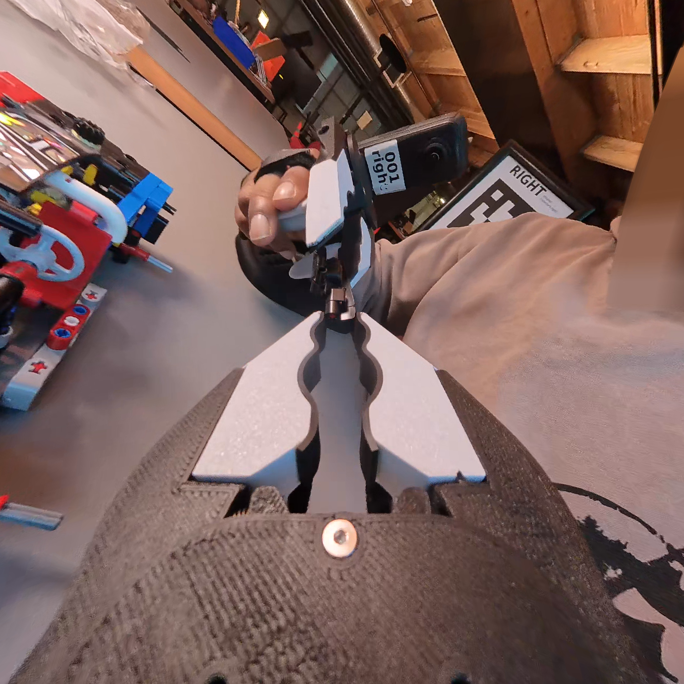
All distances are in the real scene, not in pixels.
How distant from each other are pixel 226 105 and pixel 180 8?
2282mm

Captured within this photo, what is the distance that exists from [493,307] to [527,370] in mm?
78

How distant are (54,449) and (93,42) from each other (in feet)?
1.48

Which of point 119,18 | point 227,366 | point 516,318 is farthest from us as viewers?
point 119,18

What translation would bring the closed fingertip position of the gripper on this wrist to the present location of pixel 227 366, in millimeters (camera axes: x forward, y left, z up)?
(54, 82, -32)

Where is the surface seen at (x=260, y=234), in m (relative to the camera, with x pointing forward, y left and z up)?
(0.175, 0.050, 0.066)

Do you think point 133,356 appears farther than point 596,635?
Yes

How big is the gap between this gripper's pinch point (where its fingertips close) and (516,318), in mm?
205

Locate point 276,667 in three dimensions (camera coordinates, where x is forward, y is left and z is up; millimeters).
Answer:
(38, 9, -43)

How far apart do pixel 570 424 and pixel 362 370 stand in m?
0.20

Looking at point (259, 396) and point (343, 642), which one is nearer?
point (343, 642)

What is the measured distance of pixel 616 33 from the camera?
9.056ft

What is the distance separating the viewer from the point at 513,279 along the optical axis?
0.30 m

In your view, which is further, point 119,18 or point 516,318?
point 119,18

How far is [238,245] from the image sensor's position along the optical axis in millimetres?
325

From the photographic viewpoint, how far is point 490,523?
56 millimetres

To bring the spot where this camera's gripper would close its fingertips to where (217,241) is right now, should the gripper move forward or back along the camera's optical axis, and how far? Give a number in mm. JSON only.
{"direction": "forward", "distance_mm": 155}

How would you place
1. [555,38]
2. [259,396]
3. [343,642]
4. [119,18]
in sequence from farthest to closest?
[555,38]
[119,18]
[259,396]
[343,642]

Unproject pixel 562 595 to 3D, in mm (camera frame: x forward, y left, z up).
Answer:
(46, -35, -40)

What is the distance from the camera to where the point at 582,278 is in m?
0.27

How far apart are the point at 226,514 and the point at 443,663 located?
42mm

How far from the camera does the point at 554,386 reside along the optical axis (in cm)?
22.7

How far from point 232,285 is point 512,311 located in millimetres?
272

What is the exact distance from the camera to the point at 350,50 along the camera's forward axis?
475.9 centimetres

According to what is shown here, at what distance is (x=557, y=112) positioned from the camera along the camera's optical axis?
3.50 metres

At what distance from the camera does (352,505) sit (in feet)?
0.69

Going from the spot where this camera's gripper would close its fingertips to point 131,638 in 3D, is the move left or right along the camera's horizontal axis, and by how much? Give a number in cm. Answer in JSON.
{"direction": "left", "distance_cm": 2.9}
